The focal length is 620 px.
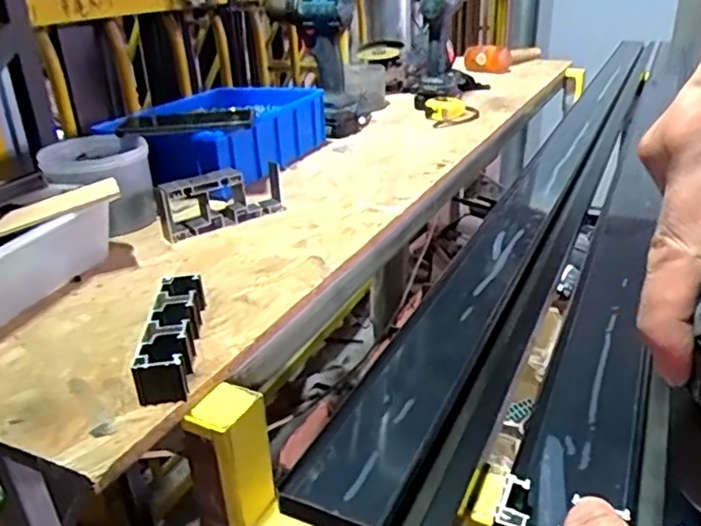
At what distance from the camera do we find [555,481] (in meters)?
0.333

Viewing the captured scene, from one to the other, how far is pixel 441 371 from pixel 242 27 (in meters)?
1.191

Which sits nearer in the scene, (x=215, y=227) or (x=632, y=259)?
(x=632, y=259)

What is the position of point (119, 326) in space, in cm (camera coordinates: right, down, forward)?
(-19.3, 5.3, 51.9)

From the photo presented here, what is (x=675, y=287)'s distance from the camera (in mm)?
218

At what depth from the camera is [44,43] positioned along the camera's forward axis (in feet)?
3.326

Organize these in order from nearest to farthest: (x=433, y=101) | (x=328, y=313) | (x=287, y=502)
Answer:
(x=287, y=502) < (x=328, y=313) < (x=433, y=101)

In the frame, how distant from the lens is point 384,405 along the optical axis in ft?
1.291

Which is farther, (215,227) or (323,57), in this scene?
(323,57)

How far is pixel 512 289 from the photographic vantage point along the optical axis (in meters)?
0.542

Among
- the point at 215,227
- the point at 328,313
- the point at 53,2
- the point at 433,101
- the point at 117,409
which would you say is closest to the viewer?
the point at 117,409

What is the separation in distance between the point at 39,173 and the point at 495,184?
2155 mm

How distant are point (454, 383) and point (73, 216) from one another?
15.01 inches

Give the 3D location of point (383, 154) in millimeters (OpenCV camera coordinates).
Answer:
(50, -164, 938)

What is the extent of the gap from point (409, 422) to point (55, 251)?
372 mm

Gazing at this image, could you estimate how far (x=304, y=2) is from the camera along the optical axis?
0.967 m

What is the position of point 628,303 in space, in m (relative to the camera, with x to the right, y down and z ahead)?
(0.225, 0.033, 0.503)

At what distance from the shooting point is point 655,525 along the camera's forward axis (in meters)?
0.324

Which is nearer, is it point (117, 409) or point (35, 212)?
point (117, 409)

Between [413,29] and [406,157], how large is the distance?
82.7cm

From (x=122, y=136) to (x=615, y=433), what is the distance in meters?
0.629

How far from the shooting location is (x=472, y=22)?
258.3 cm

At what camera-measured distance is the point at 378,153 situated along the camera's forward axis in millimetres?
946
